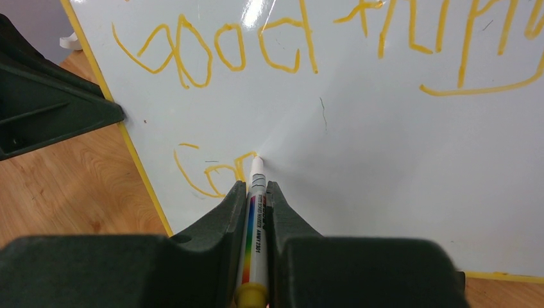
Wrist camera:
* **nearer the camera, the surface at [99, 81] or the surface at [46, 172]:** The surface at [99, 81].
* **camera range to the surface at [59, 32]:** 52cm.
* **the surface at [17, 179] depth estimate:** 43cm.
